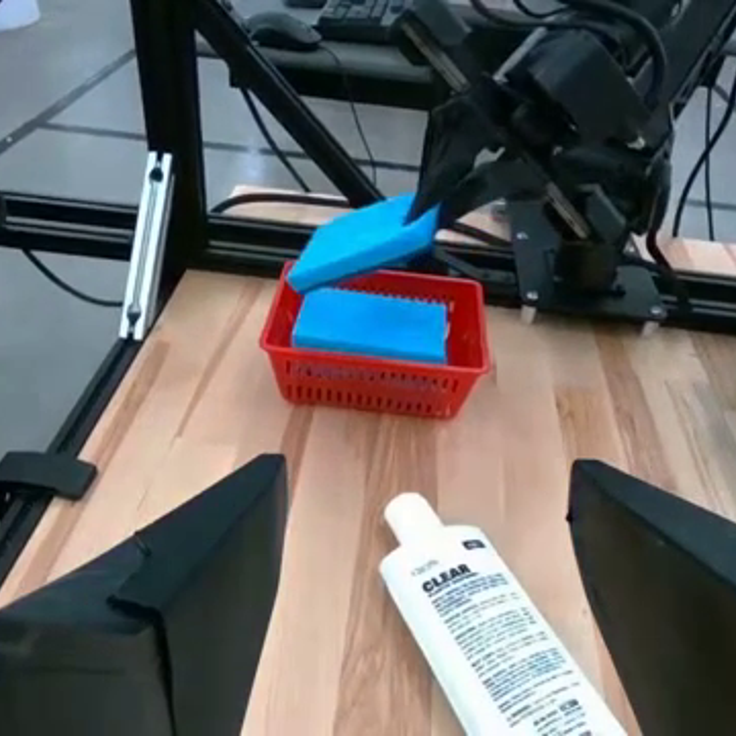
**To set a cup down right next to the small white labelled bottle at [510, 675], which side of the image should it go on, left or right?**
right

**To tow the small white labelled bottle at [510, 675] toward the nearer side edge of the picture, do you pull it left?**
no

